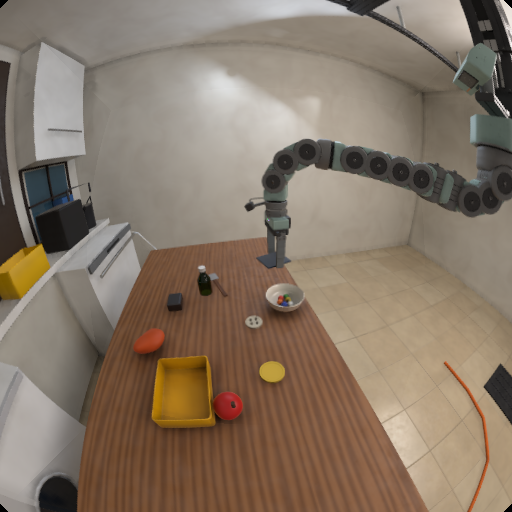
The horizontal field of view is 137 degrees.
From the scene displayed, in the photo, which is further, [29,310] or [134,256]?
[134,256]

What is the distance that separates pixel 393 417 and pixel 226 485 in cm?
126.6

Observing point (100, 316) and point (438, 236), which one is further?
point (438, 236)

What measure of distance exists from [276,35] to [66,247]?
267.5 centimetres

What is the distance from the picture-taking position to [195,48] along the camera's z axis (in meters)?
1.420

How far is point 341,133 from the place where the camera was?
2154 mm

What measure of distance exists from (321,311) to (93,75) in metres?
3.521

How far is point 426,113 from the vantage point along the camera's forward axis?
2060 mm

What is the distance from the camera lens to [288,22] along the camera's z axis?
106.9cm

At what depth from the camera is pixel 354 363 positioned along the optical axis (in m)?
1.359

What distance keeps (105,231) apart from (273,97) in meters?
2.155

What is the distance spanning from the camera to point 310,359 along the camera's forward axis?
1.960 ft

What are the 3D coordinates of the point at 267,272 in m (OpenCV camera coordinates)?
(0.057, 0.082, 1.062)

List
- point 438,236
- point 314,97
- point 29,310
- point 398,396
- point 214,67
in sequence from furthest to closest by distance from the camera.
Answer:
1. point 438,236
2. point 314,97
3. point 214,67
4. point 398,396
5. point 29,310

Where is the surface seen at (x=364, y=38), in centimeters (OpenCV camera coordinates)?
(105.5, -211.4, 110.9)

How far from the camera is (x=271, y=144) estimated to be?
6.873 ft

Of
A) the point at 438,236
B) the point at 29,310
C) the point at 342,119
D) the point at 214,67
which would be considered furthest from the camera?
the point at 438,236

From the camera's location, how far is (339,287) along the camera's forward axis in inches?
87.99

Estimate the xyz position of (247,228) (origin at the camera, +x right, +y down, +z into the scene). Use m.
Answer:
(-0.099, -0.320, 2.485)

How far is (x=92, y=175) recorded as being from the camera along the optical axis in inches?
70.40

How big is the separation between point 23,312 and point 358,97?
3668 millimetres

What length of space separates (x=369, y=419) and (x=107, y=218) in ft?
8.176

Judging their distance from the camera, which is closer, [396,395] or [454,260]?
[396,395]
